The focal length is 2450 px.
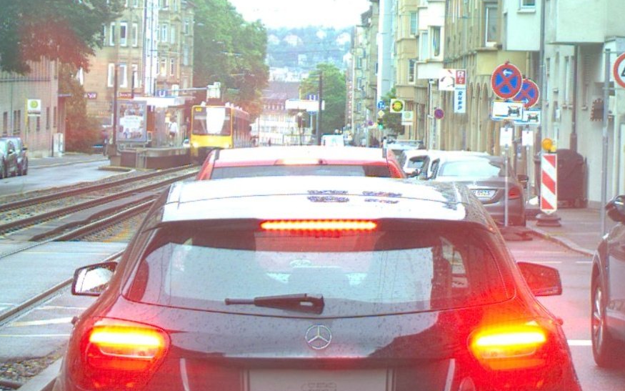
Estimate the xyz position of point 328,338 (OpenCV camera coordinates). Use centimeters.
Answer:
(5, 44, 759)

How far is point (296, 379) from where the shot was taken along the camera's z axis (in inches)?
299

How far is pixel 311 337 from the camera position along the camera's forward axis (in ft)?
24.9

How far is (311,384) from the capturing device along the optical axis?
298 inches

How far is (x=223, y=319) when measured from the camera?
300 inches

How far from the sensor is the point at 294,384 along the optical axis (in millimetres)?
7546

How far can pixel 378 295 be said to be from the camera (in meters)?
7.52

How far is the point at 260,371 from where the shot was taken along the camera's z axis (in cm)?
758

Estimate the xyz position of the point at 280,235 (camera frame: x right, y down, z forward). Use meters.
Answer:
(-0.10, 0.12, 7.69)

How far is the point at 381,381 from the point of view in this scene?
756 centimetres

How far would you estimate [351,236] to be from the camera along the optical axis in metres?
7.78

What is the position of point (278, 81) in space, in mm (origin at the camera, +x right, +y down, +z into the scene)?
(-108, -353, 7624)
